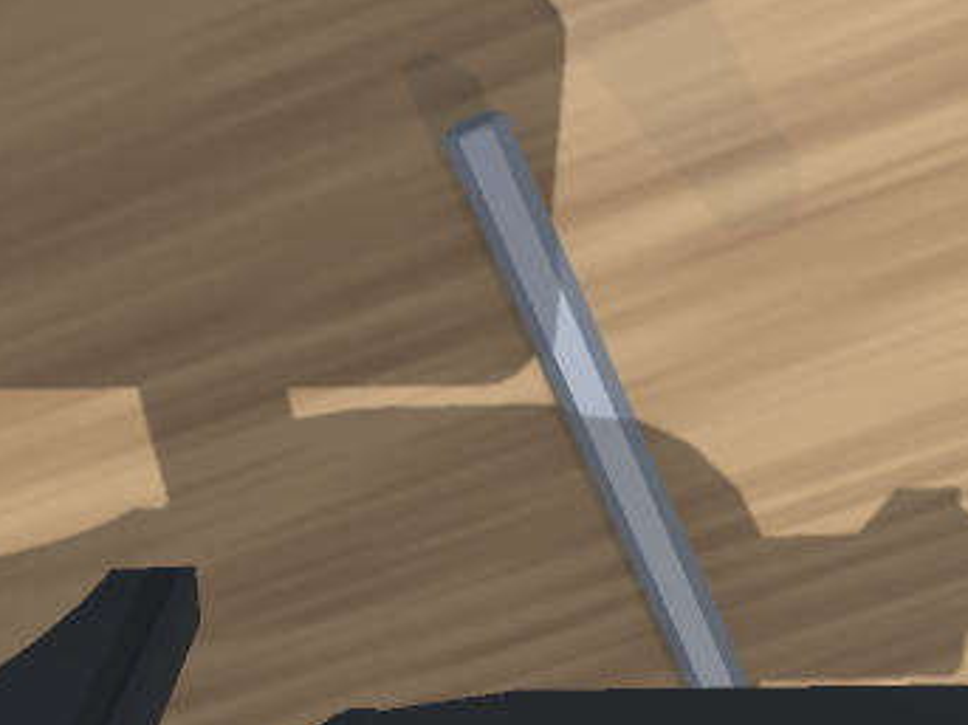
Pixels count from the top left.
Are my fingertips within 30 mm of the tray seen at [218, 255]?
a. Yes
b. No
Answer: b
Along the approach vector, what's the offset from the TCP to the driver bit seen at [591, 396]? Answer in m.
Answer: 0.018 m
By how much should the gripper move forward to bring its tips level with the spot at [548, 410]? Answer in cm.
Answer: 2.3 cm
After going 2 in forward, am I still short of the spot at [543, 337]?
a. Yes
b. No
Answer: b
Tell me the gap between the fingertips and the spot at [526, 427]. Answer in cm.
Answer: 2.5 cm
